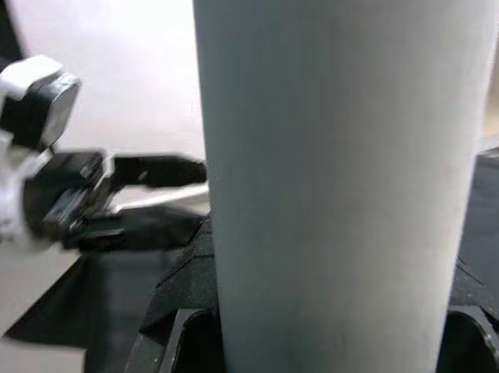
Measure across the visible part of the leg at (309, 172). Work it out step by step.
Physical span ≈ 4.1 cm
Edge pixels: (209, 172), (472, 172)
Span in the image = 472 - 209 = 263 px
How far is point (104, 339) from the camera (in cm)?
26.6
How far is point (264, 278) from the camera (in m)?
0.05
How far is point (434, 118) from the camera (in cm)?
4.7
